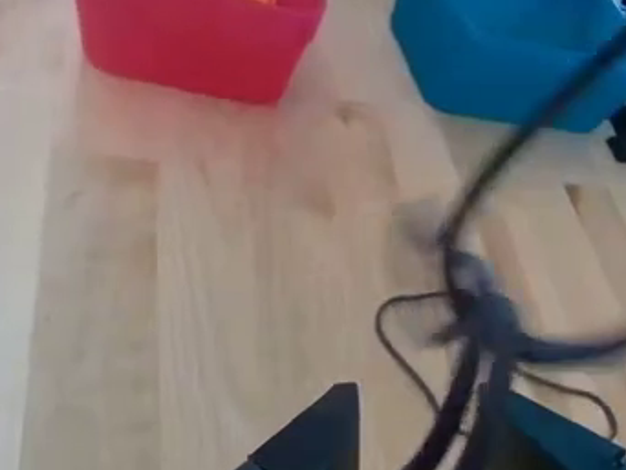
Which horizontal and vertical shift centers the end effector on the shallow red plastic basket @ column 182, row 35? No need to be exact.
=> left by 107 mm and up by 88 mm
